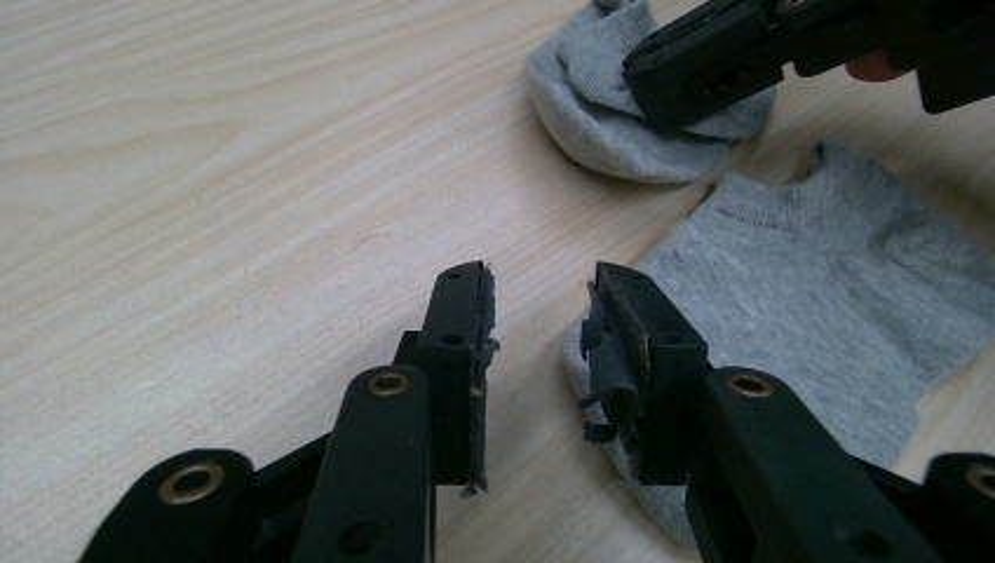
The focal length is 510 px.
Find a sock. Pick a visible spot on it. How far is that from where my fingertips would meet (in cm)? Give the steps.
Where the fingertips would meet: at (541, 315), depth ≈ 11.4 cm
Sock: at (831, 287), depth ≈ 15.3 cm
Forward = object depth - fingertip depth = 15.3 - 11.4 = 3.9 cm
Right of the fingertips ≈ 9.1 cm
Down from the fingertips ≈ -0.6 cm
Total distance = sqrt(forward^2 + right^2 + down^2) = sqrt(3.9^2 + 9.1^2 + (-0.6)^2) = 9.9 cm
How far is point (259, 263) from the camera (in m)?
0.136
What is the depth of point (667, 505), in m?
0.111
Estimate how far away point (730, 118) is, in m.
0.166
